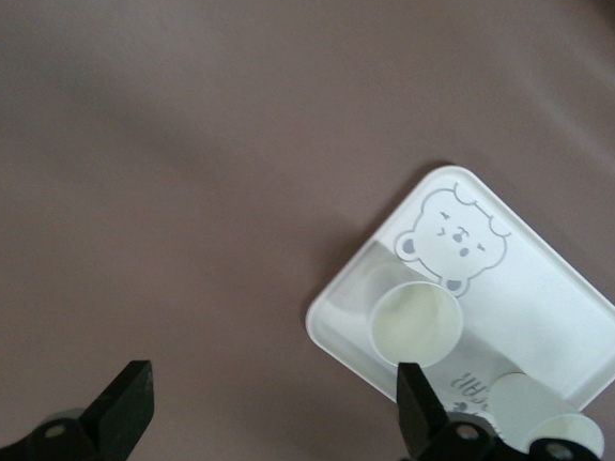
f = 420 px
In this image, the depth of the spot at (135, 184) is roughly 15 in.
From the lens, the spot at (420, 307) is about 16 in away.
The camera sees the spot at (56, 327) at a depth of 16 in.
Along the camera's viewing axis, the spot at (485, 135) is 15 in out.
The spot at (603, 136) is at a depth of 16 in.
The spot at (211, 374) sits 17 in from the camera.
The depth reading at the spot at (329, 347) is 16 in.
